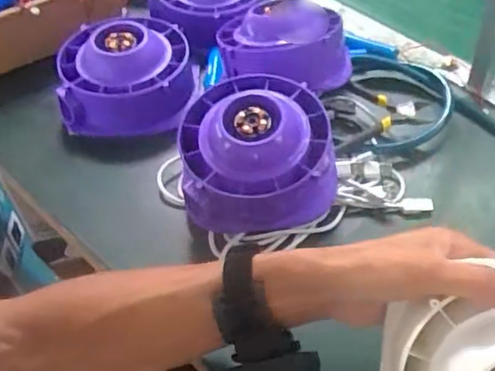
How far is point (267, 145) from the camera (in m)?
0.477
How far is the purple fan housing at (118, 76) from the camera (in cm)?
60.6
